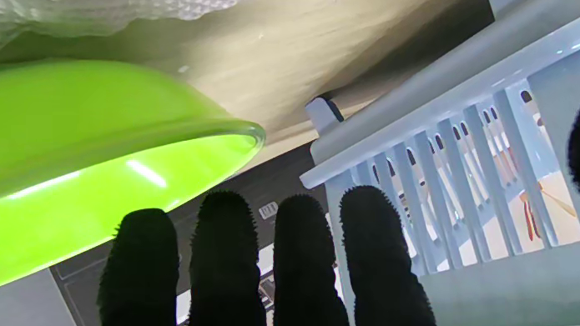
The point at (x=464, y=17) — depth (inches)?
Answer:
Depth: 14.2 in.
Estimate the camera's range to the point at (x=244, y=283). Give it in inches.
Answer:
4.7 in, roughly.
From where the camera stands, is the point at (x=70, y=152) or the point at (x=527, y=90) closer?
Answer:
The point at (x=70, y=152), I think.
If I drew a straight line from the point at (x=538, y=243) to the point at (x=464, y=17), how long would it be (inches)?
Answer:
Estimated: 8.0 in.
